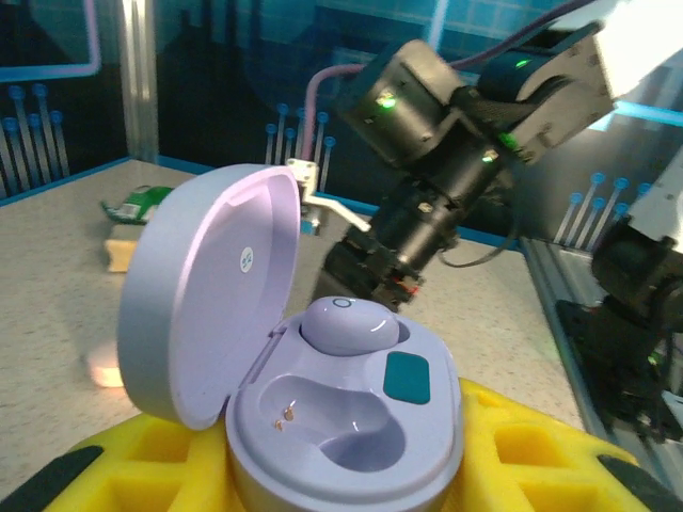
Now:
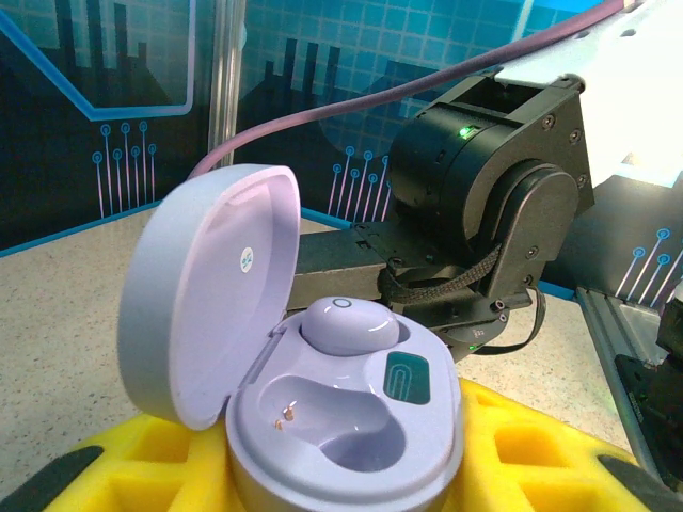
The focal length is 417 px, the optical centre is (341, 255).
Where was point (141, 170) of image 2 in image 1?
[44, 141]
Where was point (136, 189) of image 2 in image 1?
[41, 164]
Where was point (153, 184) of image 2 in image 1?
[64, 157]
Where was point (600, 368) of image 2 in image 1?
[542, 315]
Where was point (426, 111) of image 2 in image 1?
moved
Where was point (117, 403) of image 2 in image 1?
[22, 412]
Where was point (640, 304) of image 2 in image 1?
[578, 248]
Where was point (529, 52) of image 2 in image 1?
moved
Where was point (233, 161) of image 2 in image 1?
[156, 125]
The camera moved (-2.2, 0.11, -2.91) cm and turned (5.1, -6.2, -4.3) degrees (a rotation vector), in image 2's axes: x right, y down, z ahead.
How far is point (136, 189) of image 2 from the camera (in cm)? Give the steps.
In image 1: (41, 164)
Lens distortion: small
With the camera's turn undone = (41, 164) rotated by (-5.1, 6.2, 4.3) degrees = (114, 188)
Disparity in x = 114 - 136 = -22 px
Pixels from centre = 114 - 341 = -227 px
Depth = (focal length · move right - pixels from centre · move ahead) / disparity = (417 · (-2.2) - (-227) · (-2.91)) / (-22) = (-917.4 - 660.57) / (-22) = -1577.97 / (-22) = 71.7 cm
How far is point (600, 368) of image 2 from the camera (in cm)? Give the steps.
In image 1: (542, 315)
Lens distortion: small
With the camera's turn undone = (542, 315) rotated by (-5.1, 6.2, 4.3) degrees = (598, 376)
Disparity in y = 376 - 368 = 8 px, too small to triangulate
Depth ≈ 50.6 cm
